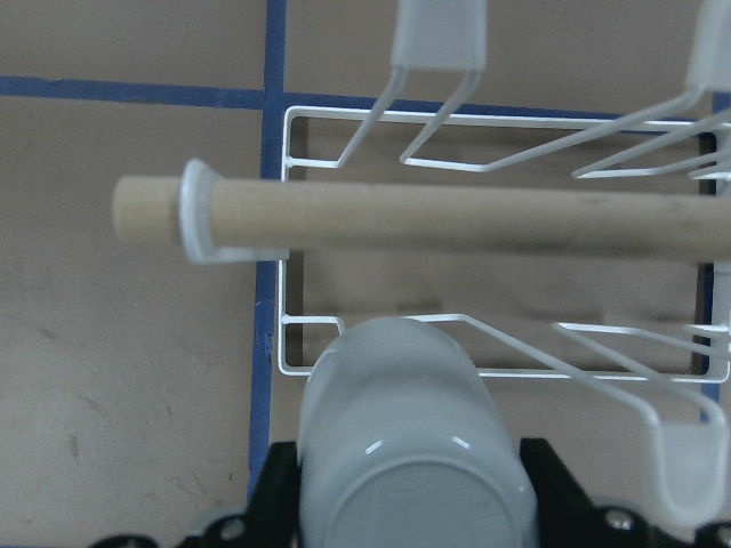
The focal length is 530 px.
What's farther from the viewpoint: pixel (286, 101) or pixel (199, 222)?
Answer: Pixel (286, 101).
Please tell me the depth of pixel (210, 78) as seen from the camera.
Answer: 26.6 cm.
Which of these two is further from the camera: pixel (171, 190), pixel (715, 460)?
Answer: Pixel (715, 460).
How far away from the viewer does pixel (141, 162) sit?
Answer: 26.5 cm.
